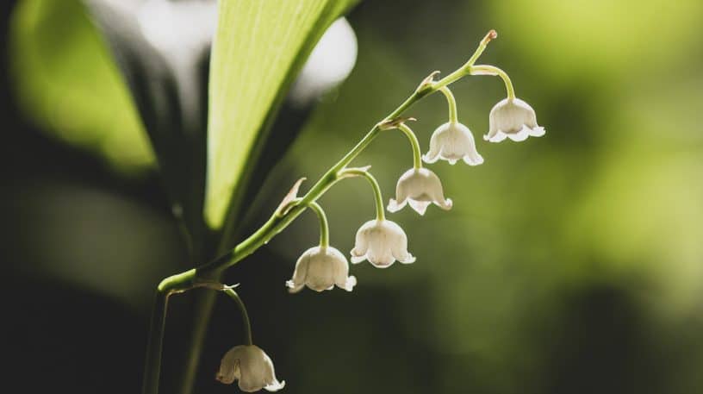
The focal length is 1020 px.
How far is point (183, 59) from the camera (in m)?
0.128
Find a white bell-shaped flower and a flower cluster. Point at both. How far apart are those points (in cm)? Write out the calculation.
White bell-shaped flower: pixel (321, 271), depth ≈ 11.4 cm
Flower cluster: pixel (382, 229), depth ≈ 11.7 cm
Gap in the image plane ≈ 0.8 cm
Depth gap = 11.7 - 11.4 = 0.3 cm
Distance = √(gap in the image plane² + depth gap²) = √(0.8² + 0.3²) = 0.9 cm
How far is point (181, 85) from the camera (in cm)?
12.4
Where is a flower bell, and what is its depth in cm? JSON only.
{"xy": [249, 369], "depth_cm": 11.5}
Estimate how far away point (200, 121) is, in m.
0.122
